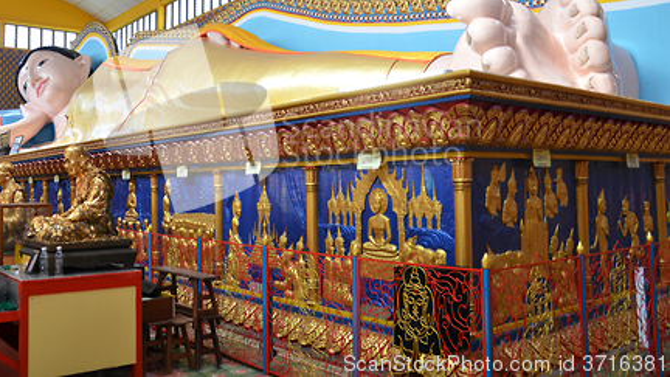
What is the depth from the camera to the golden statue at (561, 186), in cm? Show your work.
Opposite edges: (557, 167), (563, 206)
True size across the view ≈ 28.3 cm
Size in pixels = √((563 − 557)² + (206 − 167)²) = 39 px
Focal length ≈ 600 px
Depth = focal length × true size ÷ size in pixels = 600 × 28.3 ÷ 39 = 435.4 cm
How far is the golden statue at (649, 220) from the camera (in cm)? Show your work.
Opposite edges: (647, 200), (647, 236)
True size across the view ≈ 31.0 cm
Size in pixels = 236 − 200 = 36 px
Depth = focal length × true size ÷ size in pixels = 600 × 31.0 ÷ 36 = 516.7 cm
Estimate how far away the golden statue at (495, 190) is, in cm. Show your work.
Opposite edges: (503, 162), (495, 216)
True size across the view ≈ 33.6 cm
Size in pixels = √((503 − 495)² + (216 − 162)²) = 55 px
Depth = focal length × true size ÷ size in pixels = 600 × 33.6 ÷ 55 = 366.5 cm
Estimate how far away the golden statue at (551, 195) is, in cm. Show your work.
Opposite edges: (548, 168), (549, 218)
True size across the view ≈ 34.4 cm
Size in pixels = √((549 − 548)² + (218 − 168)²) = 50 px
Depth = focal length × true size ÷ size in pixels = 600 × 34.4 ÷ 50 = 412.8 cm
